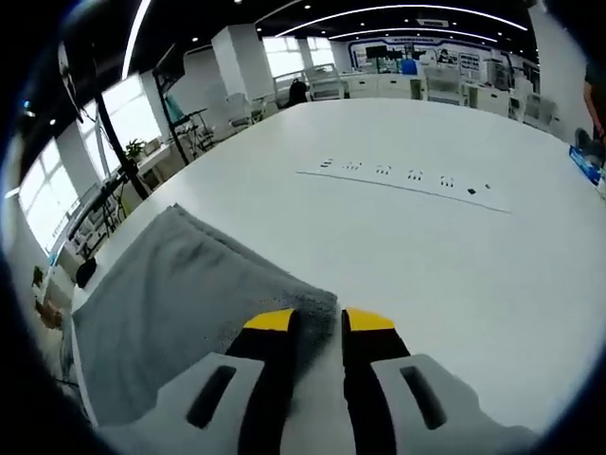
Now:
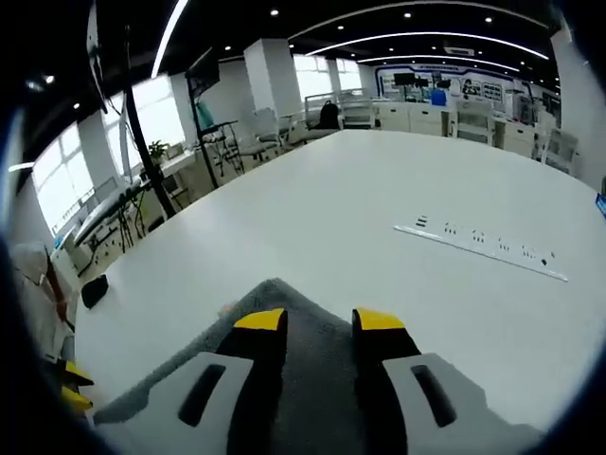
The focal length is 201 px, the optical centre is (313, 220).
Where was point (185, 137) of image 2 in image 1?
[160, 133]
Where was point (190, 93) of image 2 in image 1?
[159, 89]
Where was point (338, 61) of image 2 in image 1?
[309, 39]
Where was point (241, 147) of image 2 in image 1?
[215, 134]
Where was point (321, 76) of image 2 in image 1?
[292, 55]
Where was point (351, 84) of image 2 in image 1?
[323, 61]
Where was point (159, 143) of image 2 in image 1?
[136, 142]
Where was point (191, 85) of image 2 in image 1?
[159, 82]
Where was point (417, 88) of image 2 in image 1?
[391, 60]
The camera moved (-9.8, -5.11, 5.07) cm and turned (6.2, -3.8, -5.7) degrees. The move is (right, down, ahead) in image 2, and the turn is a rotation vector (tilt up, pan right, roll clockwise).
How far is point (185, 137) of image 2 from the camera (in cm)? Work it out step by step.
Same point in image 1: (160, 133)
Lens distortion: too large to triangulate
Depth: about 346.5 cm
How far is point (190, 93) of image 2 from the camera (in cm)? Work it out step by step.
Same point in image 1: (159, 89)
Lens distortion: too large to triangulate
Depth: about 117.8 cm
